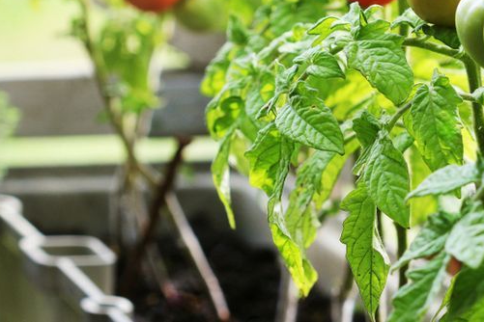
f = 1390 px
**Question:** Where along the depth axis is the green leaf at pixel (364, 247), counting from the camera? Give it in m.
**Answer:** 0.994

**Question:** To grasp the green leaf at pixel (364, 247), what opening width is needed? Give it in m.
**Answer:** 0.024

